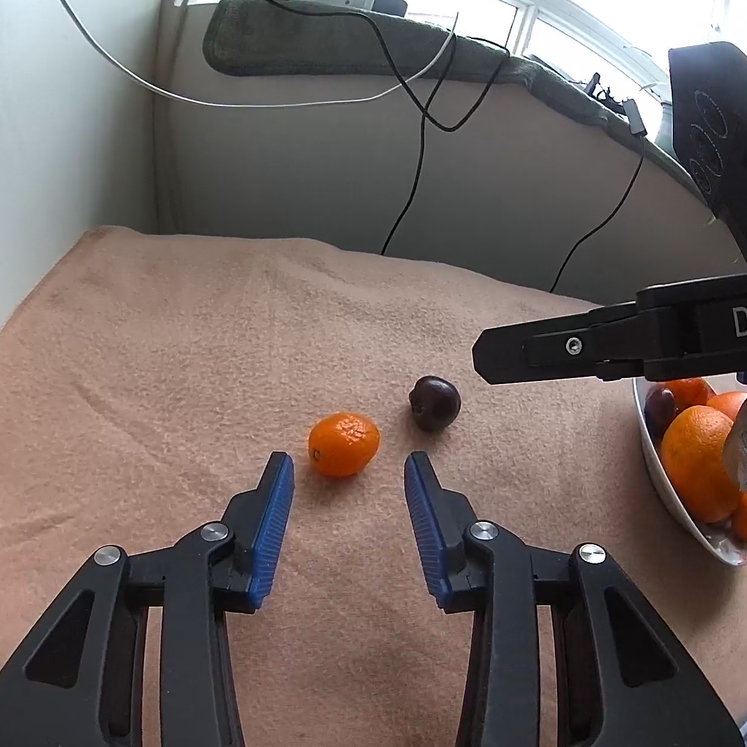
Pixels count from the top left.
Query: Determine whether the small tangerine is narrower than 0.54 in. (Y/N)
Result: N.
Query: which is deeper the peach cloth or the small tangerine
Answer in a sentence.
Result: My answer is the peach cloth.
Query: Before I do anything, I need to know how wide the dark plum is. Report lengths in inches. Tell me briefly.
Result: Probably around 1.0 in.
